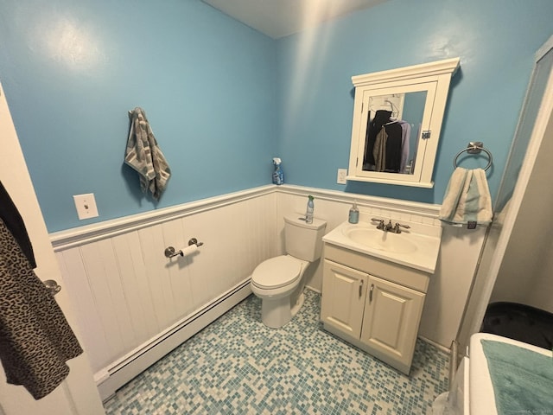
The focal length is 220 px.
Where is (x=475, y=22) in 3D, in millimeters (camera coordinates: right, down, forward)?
(1030, -954, 1152)

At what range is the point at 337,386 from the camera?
1.34m

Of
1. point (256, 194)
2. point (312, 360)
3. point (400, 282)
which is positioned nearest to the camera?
point (400, 282)

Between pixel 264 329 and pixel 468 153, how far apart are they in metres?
1.81

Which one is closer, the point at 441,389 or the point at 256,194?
the point at 441,389

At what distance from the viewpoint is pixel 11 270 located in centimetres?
54

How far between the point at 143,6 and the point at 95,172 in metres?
0.88

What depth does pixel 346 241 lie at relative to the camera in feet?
4.66

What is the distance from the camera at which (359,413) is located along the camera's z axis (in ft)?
3.94

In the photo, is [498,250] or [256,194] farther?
[256,194]

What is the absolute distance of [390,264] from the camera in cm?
126

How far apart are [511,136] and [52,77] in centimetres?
219

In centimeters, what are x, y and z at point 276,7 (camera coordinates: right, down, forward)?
(0, -127, 142)

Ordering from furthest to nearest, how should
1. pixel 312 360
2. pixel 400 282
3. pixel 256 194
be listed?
pixel 256 194 → pixel 312 360 → pixel 400 282

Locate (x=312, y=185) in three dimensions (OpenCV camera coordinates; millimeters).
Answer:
(315, -193, 1957)

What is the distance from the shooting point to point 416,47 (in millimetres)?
1320

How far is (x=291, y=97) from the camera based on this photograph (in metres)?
1.89

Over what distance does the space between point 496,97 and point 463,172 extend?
16.2 inches

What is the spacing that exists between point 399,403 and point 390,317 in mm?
445

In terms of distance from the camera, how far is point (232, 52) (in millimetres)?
1593

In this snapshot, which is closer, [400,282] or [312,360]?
[400,282]

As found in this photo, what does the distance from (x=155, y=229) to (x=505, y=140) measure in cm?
201

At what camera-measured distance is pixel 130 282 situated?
4.16ft
